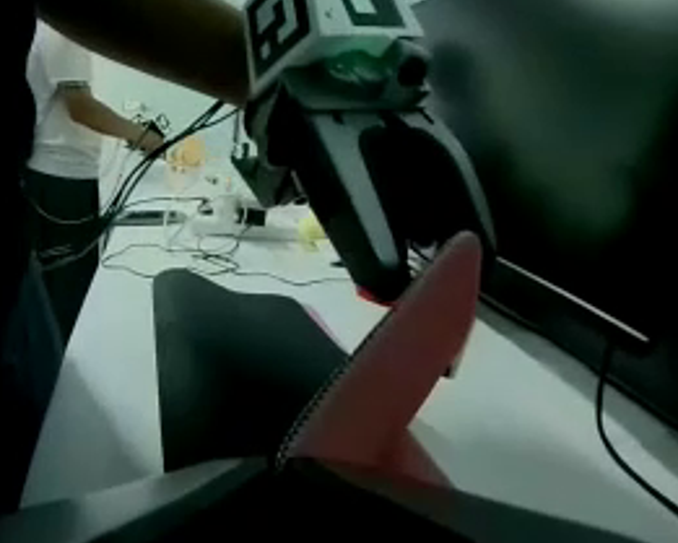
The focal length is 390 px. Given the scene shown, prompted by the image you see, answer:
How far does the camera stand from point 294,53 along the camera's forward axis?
0.185m

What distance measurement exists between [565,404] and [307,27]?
42.6 centimetres

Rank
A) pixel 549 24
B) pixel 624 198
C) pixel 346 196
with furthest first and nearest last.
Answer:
pixel 549 24 > pixel 624 198 > pixel 346 196

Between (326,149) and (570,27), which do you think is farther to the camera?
(570,27)

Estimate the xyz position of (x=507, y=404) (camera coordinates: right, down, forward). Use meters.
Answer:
(0.172, 0.131, 0.378)

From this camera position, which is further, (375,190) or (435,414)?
(435,414)

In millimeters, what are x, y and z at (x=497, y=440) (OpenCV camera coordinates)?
(141, 146, 325)

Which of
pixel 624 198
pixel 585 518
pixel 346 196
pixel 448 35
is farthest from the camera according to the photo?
pixel 448 35

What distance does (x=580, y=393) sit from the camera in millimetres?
415

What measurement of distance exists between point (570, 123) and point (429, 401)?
0.303m

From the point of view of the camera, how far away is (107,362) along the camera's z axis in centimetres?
31.8

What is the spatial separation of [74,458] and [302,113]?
0.866 feet

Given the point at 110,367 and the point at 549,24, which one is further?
the point at 549,24

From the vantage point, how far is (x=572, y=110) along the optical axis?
0.357m

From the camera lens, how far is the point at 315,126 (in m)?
0.193

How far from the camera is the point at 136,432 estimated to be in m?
0.252

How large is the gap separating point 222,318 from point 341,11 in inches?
13.21

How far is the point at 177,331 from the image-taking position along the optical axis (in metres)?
0.383

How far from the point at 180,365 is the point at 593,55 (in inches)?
19.28

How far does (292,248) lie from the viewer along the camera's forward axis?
71.9 cm

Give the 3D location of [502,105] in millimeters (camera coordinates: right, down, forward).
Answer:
(200, -197, 445)

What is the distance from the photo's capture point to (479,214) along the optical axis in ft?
0.766

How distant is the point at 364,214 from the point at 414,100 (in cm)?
10.6
